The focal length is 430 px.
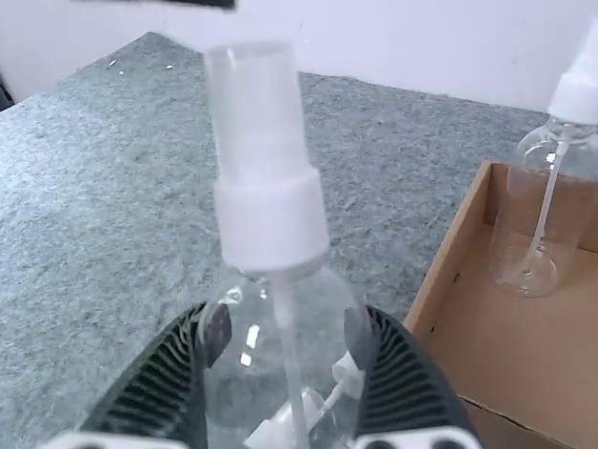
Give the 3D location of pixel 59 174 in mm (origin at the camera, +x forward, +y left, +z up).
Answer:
(401, 220, 46)

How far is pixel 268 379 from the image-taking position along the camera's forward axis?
0.320 feet

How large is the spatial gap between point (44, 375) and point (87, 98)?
1.176 feet

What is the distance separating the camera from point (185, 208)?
0.349 m

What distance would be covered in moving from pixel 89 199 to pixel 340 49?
0.948ft

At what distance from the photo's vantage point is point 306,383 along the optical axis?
0.318 ft

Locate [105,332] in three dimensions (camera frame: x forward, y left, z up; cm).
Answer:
(27.2, 12.1, -6.7)

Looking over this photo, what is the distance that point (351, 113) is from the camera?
42.4cm

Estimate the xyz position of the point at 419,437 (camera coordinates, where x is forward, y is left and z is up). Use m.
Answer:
(0.076, -0.022, -0.038)

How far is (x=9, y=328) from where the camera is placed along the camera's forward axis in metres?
0.284

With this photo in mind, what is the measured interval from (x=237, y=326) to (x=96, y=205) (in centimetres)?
30.7

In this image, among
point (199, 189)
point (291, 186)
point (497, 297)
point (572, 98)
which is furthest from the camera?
point (199, 189)

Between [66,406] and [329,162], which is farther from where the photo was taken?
[329,162]

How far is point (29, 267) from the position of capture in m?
0.321

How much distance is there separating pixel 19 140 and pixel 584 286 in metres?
0.523

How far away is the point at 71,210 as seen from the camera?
0.362 m

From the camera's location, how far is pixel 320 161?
0.378m

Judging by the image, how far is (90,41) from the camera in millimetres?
704

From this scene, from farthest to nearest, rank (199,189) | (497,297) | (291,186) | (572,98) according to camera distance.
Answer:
(199,189) → (497,297) → (572,98) → (291,186)

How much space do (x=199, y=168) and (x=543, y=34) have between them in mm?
309

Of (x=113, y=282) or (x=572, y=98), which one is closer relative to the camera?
(x=572, y=98)

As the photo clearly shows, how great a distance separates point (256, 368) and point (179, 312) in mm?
194

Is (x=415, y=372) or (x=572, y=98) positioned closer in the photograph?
(x=415, y=372)
